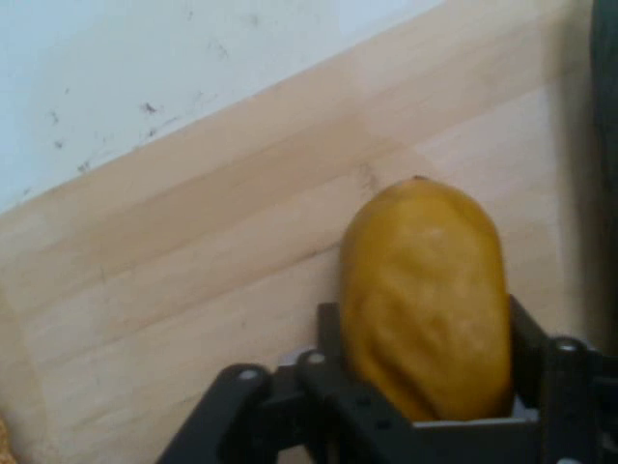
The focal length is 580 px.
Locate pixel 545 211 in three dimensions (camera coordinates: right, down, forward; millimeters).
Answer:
(82, -7, 206)

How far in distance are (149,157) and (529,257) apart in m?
0.15

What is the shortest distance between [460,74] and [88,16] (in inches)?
6.72

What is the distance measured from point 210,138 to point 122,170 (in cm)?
3.9

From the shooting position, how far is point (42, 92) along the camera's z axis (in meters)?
0.27

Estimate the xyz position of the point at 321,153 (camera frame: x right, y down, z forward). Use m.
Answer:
(0.004, -0.030, 0.221)

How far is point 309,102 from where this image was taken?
22.5 cm

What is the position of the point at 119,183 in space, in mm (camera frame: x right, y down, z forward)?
(-77, -19, 237)

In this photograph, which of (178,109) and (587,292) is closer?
(587,292)

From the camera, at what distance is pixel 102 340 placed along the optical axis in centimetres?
23.1

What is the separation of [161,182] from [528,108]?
14.1cm

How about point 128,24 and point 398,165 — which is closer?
point 398,165

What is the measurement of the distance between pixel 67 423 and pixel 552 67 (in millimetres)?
227

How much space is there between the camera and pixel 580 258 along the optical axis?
0.669 feet

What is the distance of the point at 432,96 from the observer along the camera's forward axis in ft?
0.70

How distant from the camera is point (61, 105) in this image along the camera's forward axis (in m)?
0.27

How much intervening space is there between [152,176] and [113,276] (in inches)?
1.68

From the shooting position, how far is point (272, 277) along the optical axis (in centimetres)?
21.9

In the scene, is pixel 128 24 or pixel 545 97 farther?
pixel 128 24

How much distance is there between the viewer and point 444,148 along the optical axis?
212 millimetres

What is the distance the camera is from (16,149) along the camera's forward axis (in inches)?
10.52
